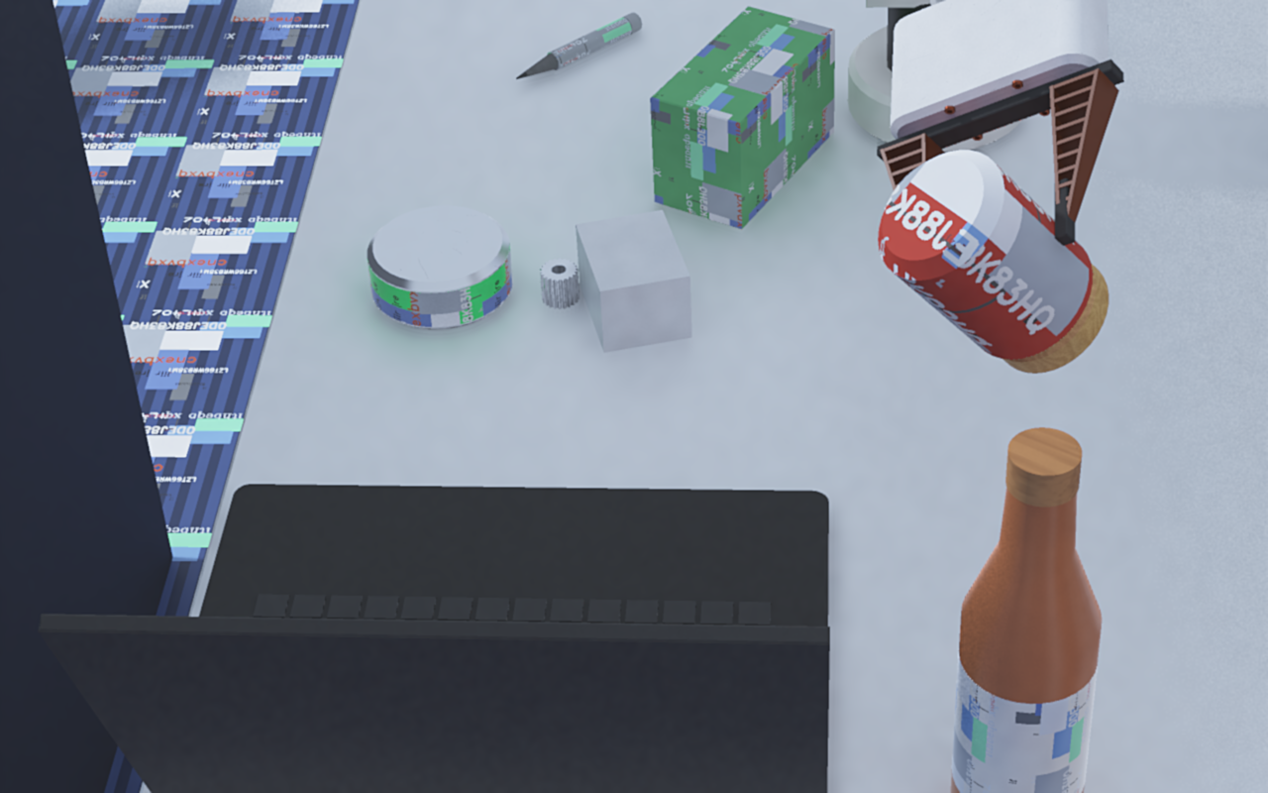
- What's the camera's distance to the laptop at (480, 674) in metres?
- Roughly 1.04 metres.
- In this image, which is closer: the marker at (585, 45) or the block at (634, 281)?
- The block.
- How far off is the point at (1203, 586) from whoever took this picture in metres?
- Roughly 1.28 metres.
